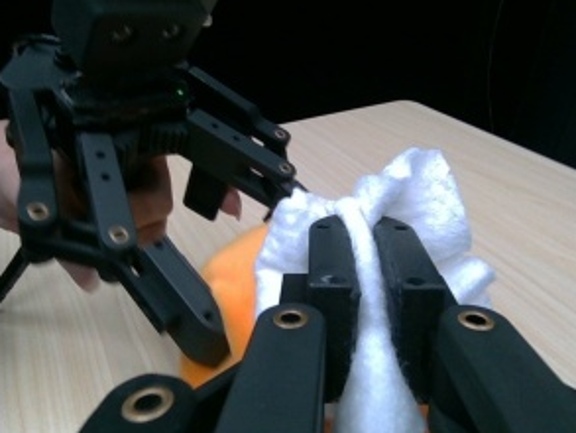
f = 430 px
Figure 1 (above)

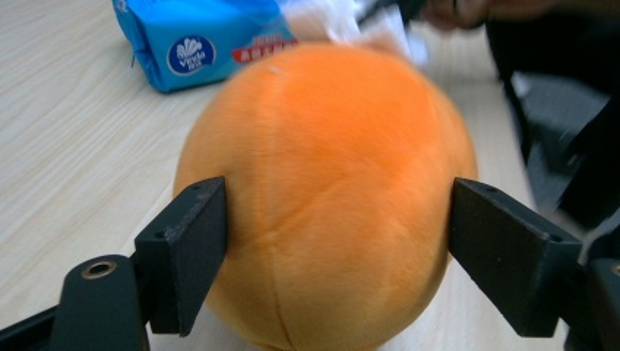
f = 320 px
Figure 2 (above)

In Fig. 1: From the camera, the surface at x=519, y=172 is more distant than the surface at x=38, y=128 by thirty-five centimetres.
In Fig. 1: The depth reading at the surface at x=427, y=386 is seven centimetres.
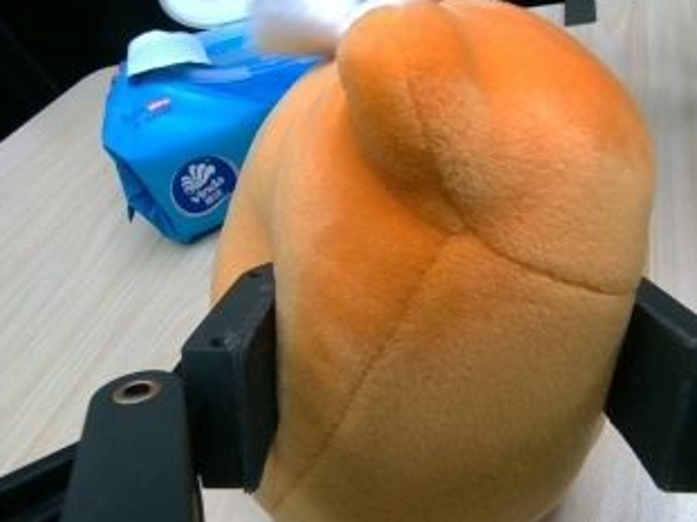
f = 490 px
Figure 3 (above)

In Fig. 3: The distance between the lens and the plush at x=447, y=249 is six centimetres.
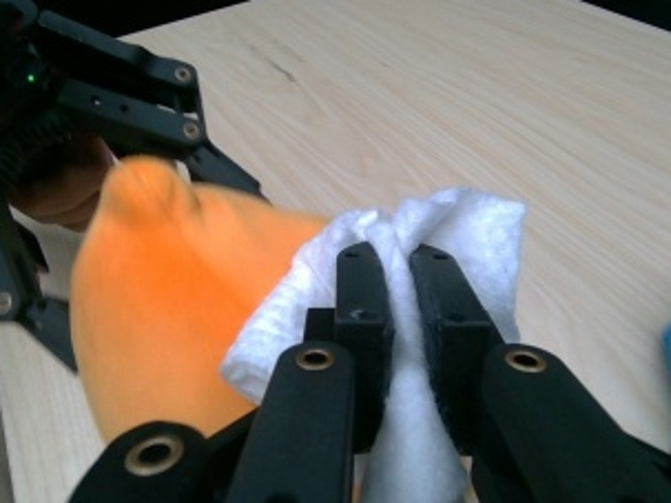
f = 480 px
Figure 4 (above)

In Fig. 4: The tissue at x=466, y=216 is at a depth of thirteen centimetres.
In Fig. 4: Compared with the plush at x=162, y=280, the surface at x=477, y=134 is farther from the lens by twenty-five centimetres.
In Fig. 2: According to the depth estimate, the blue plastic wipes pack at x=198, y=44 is twenty-four centimetres from the camera.
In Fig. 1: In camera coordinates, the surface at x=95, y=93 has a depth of sixteen centimetres.
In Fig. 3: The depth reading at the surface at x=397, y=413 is seven centimetres.
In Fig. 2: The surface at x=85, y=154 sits twenty-one centimetres from the camera.
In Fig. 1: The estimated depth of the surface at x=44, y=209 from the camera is thirteen centimetres.
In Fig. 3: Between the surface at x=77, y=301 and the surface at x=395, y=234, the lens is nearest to the surface at x=395, y=234.
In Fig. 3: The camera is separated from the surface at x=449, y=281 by six centimetres.
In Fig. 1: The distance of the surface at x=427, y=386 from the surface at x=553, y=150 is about one hundred eighty-four centimetres.
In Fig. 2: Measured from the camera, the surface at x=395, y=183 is eight centimetres away.
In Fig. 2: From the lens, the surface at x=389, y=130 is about nine centimetres away.
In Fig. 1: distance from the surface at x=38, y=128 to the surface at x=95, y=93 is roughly three centimetres
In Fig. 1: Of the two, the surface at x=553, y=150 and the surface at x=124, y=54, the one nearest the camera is the surface at x=124, y=54.
